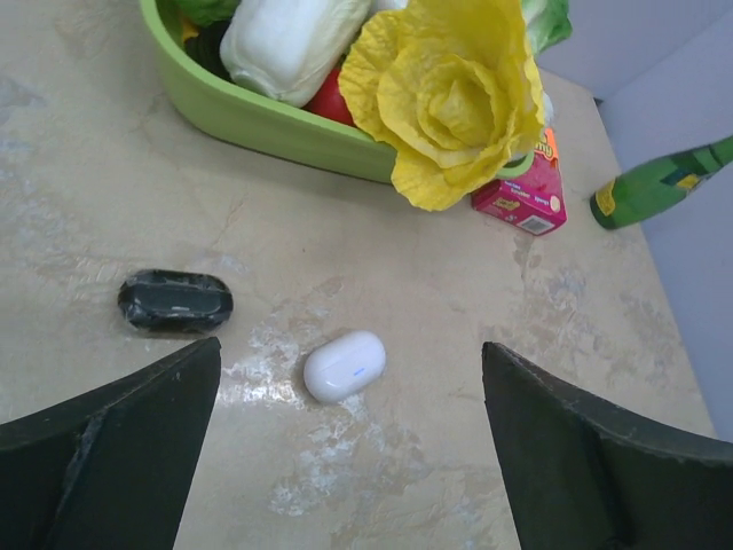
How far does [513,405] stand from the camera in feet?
0.378

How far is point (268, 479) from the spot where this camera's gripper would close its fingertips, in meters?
0.180

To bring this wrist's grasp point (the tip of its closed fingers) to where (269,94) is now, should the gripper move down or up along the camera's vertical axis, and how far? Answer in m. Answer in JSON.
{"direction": "up", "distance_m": 0.143}

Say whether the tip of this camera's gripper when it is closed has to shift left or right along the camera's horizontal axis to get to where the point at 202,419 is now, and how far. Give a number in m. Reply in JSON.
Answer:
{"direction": "left", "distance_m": 0.043}

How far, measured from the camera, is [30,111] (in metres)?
0.286

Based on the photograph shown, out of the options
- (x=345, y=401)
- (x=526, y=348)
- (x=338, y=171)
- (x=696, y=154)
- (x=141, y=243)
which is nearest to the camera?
(x=141, y=243)

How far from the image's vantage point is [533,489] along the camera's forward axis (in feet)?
0.330

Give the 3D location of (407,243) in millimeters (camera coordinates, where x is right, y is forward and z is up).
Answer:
(31, 414, 32)

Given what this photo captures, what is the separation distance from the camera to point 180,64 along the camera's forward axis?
0.264 m

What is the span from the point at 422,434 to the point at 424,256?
0.160 m

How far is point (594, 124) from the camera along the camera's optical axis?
715 mm

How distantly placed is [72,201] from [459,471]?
341mm

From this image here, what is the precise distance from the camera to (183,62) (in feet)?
0.867

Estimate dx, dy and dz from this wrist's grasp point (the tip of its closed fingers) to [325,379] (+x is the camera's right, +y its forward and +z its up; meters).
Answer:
(-0.024, 0.154, -0.044)

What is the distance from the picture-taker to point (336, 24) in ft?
0.931

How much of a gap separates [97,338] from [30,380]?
1.49 inches

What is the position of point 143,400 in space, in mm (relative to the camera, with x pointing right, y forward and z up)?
(-50, 97, -27)

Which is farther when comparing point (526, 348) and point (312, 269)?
point (526, 348)

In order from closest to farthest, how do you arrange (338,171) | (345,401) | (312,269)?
(345,401) → (312,269) → (338,171)

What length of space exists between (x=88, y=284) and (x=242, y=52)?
170mm

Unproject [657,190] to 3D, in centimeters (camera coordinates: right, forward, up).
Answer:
(34.7, 53.9, 10.7)

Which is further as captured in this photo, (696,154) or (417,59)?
(696,154)

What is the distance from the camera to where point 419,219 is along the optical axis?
0.433 meters

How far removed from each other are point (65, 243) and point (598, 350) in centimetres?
51.7

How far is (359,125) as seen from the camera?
12.32 inches

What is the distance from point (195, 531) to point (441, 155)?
285 mm

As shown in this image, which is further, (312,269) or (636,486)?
(312,269)
